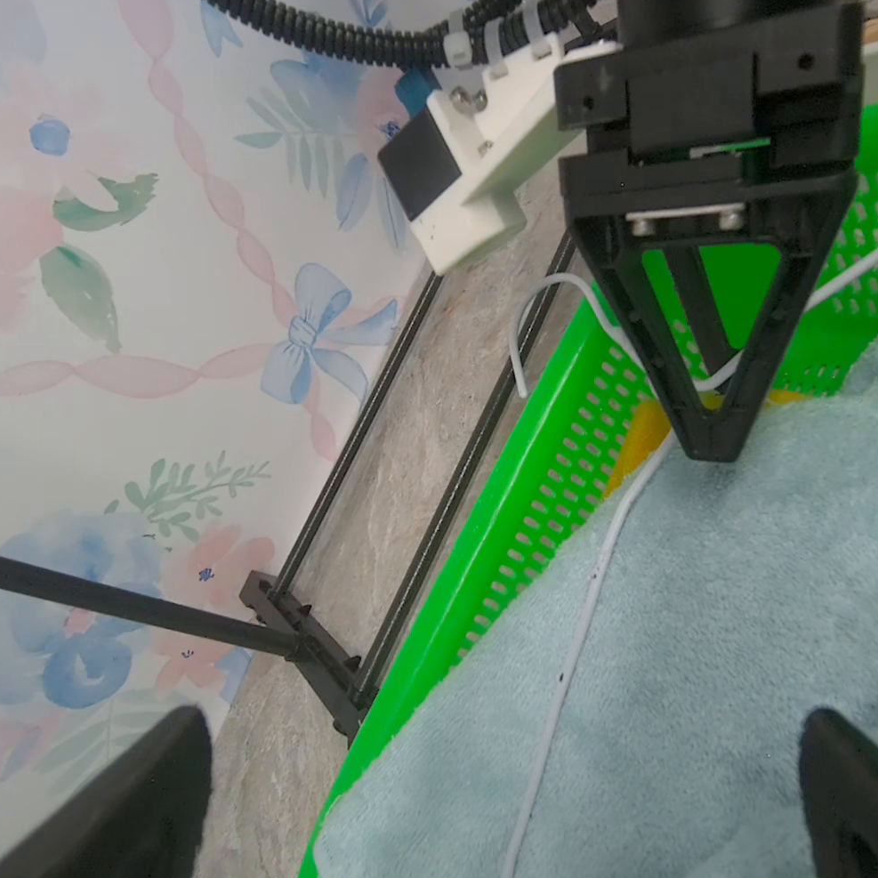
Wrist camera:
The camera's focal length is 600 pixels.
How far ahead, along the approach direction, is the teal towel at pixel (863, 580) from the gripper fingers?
2.2 in.
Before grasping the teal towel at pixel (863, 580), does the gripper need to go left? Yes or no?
No.
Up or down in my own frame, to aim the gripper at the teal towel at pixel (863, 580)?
Down.
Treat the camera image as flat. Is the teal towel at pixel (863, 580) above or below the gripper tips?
Above.
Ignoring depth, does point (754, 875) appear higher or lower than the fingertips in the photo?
Lower.
